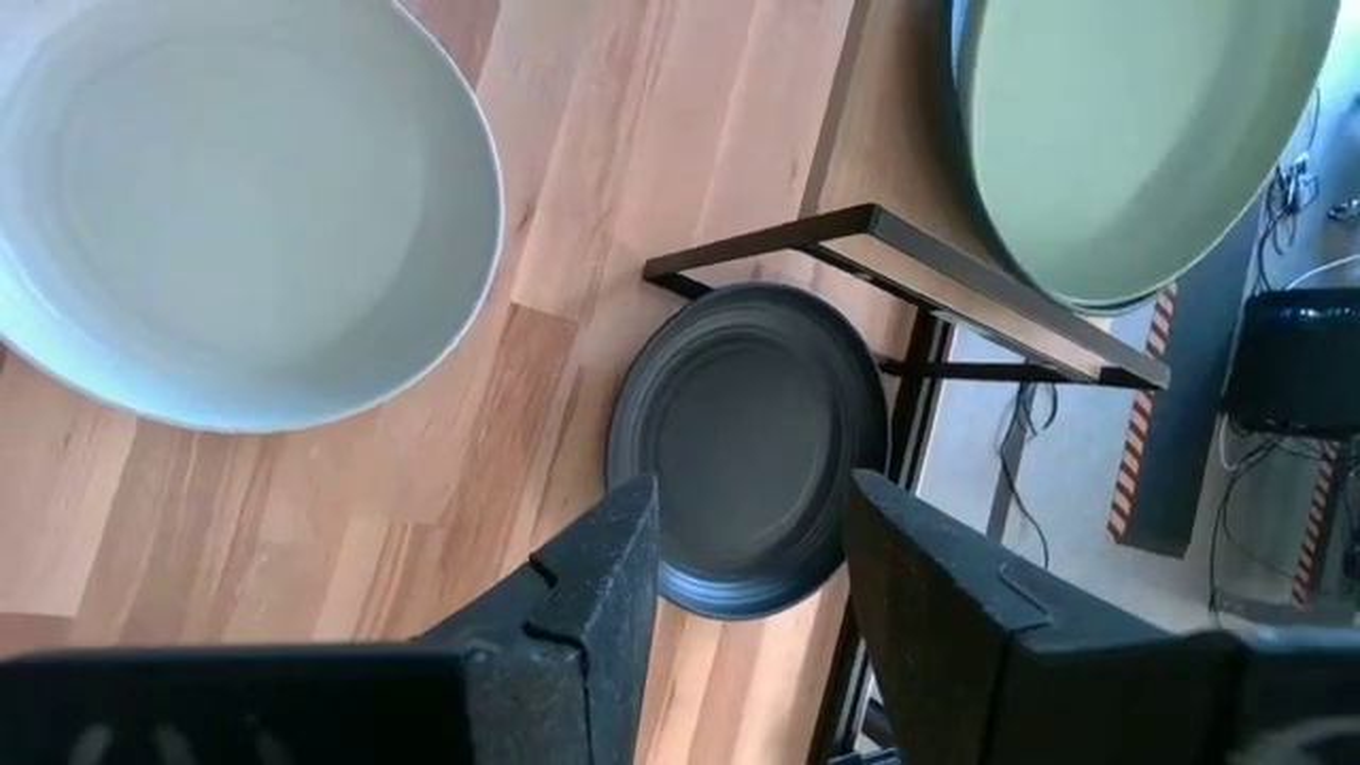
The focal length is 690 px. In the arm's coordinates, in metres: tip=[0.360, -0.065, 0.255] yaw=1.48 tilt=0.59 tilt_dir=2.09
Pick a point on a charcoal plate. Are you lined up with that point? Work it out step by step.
Charcoal plate: pixel (744, 449)
Spot straight below the gripper: (458, 404)
Offset right in the picture: about 0.168 m
Offset up in the picture: about -0.033 m
Picture right, in the arm's axes = (cos(yaw), sin(yaw)) = (cos(1.48), sin(1.48)) = (0.091, 0.996)
Picture up, in the arm's axes = (-sin(yaw), cos(yaw)) = (-0.996, 0.091)
Move = offset right * picture right + offset up * picture up = 0.168 * (0.091, 0.996) + (-0.033) * (-0.996, 0.091) = (0.048, 0.164) m
Goal = tip + move = (0.360, -0.065) + (0.048, 0.164) = (0.408, 0.099) m
Distance to move = sqrt(0.048^2 + 0.164^2) = 0.171 m
Lined up (within 0.02 m)? 0.171 >= 0.02, so no
